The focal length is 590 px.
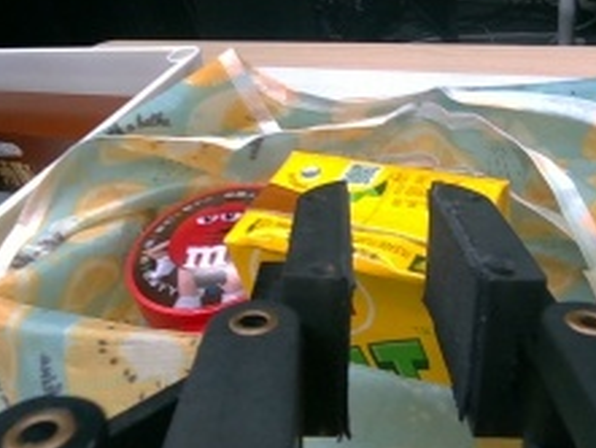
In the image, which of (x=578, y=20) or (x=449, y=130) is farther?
(x=578, y=20)

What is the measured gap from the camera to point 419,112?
20.7 centimetres

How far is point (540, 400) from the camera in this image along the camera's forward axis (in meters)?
0.071

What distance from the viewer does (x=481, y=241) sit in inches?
3.28

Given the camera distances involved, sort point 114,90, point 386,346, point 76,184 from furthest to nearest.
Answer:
point 114,90 → point 76,184 → point 386,346

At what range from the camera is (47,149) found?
14.25 inches

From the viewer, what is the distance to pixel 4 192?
1.365 ft

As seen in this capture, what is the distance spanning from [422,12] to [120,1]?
91.5 cm

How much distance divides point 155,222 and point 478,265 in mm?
162

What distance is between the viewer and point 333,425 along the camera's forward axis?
0.080 meters

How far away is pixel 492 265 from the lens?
0.077m

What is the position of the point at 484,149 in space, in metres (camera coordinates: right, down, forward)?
(0.064, -0.025, 0.195)

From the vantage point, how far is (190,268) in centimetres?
19.4

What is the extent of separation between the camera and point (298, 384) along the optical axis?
62 mm

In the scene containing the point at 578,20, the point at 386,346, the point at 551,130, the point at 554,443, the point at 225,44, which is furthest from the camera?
the point at 578,20

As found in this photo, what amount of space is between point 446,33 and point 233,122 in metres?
1.551

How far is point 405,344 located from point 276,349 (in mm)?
73

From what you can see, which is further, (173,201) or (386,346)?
(173,201)

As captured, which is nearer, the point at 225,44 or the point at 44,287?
the point at 44,287

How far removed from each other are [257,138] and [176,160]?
0.034 meters

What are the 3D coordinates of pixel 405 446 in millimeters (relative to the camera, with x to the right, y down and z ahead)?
(21, 42, 111)

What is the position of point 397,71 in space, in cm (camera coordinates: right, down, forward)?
(8.0, -12.2, 45.8)

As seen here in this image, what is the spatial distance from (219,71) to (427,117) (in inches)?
3.41
